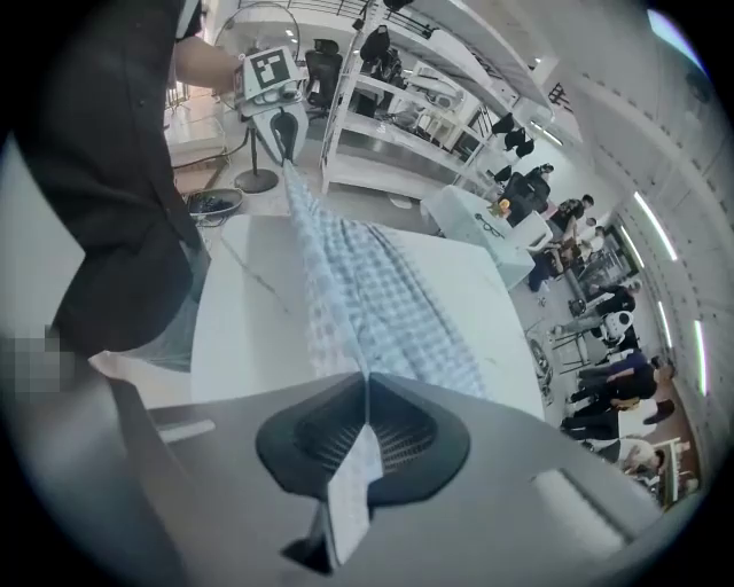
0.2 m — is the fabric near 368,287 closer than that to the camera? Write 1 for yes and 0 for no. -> 0
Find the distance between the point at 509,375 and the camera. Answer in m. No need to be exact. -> 0.31 m
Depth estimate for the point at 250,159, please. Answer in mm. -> 1397 mm
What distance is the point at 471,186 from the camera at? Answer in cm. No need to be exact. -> 223 cm
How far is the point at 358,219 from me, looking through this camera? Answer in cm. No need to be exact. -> 148 cm
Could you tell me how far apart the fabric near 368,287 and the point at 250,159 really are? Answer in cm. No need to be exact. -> 222 cm
